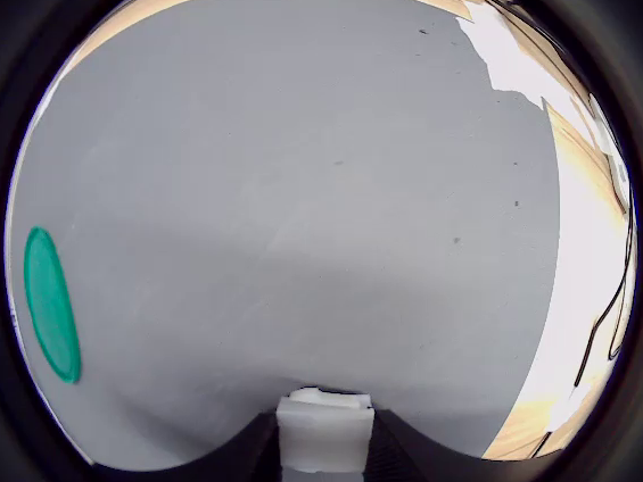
[request] depth from camera for point (369, 252)
(in inches) Use a full sentence.
[reply] From where the picture was taken, point (369, 252) is about 3.2 inches away.
[request] What's the distance from my viewpoint to the terminal @ (324, 430), in inches? Use a full sentence.
[reply] From where the picture was taken, the terminal @ (324, 430) is about 2.6 inches away.
[request] Estimate how far from the lens point (163, 226) is. (in inches) Use a full sentence.
[reply] The camera is separated from point (163, 226) by 3.2 inches.
[request] depth of point (145, 346)
(in inches) Use a full sentence.
[reply] In camera coordinates, point (145, 346) has a depth of 3.2 inches.
[request] What's the distance from my viewpoint to point (364, 243), in inches? Use a full sentence.
[reply] By my estimate, point (364, 243) is 3.2 inches from the camera.
[request] Distance of point (401, 233) from the lens, in inches? Use a full sentence.
[reply] The distance from the camera to point (401, 233) comes out to 3.1 inches.
